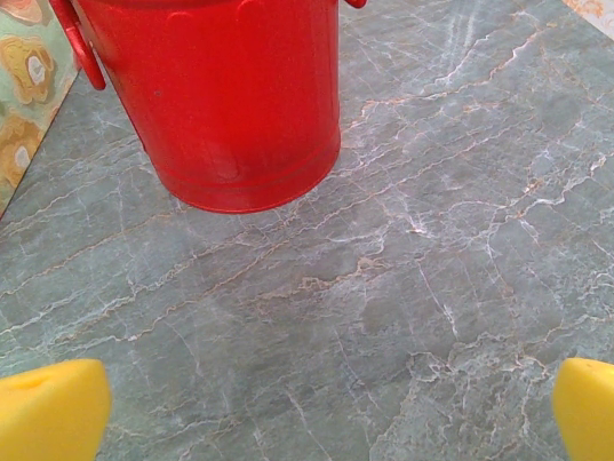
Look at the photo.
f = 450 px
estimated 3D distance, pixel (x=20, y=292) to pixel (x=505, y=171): 21.1 centimeters
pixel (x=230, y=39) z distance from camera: 13.1 centimeters
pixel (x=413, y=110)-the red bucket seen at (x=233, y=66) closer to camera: the red bucket seen at (x=233, y=66)
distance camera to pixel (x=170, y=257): 18.5 centimeters
